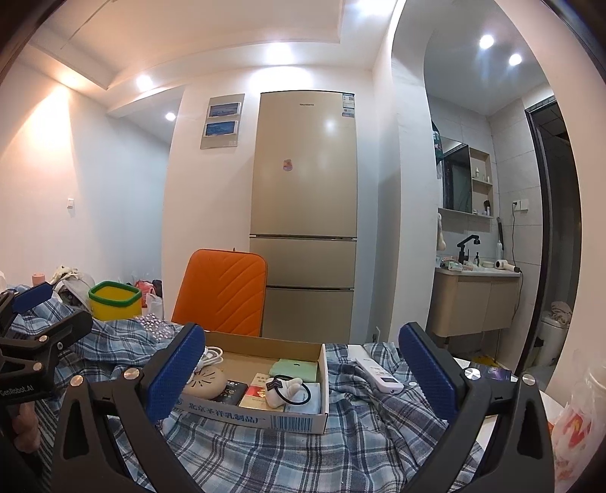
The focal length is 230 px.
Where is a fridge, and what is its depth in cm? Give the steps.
Location: (303, 218)
Edges: (251, 214), (356, 218)
Span in pixels = √((356 - 251)² + (218 - 214)²) = 105 px
True span ≈ 50.4 cm
Distance from the camera = focal length × true span / span in pixels = 230 × 50.4 / 105 = 110.4 cm
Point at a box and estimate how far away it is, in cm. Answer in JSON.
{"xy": [247, 357], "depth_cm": 39.4}
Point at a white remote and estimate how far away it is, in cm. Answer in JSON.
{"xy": [383, 380], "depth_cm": 29.0}
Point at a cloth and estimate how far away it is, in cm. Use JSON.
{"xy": [377, 440], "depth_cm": 19.5}
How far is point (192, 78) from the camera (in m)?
1.530
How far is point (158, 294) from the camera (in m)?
2.441
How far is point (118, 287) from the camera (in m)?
0.453
